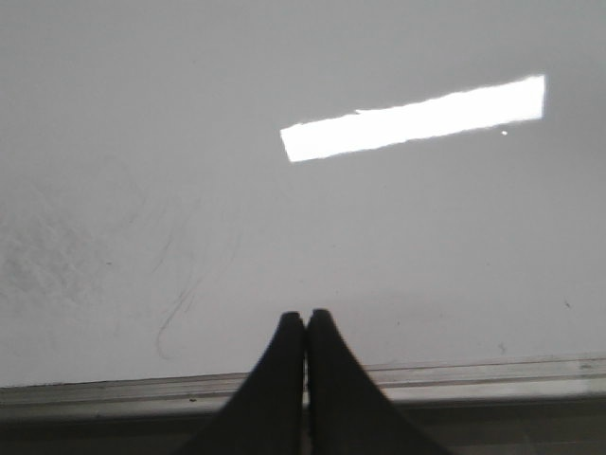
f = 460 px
Q: Tell me if the board at (425,247) is nearer to the camera than 13 centimetres. Write 1 for yes and 0 for no.
A: 0
Q: Point (9,17) closer than 60 centimetres to the lens? Write 1 for yes and 0 for no.
A: 1
Q: What's the distance between the board at (425,247) and point (424,321) (cm)? Just the number.
A: 4
Q: i need the depth for point (572,191)
(in cm) Just the number.
A: 24
Q: Give me the depth of point (169,229). (in cm) Just the number.
A: 28
Q: For this image, determine the depth of point (424,321). (in cm) Just the number.
A: 24
Q: How far does point (9,17) sit from point (393,118) (cm)? Just the number.
A: 32
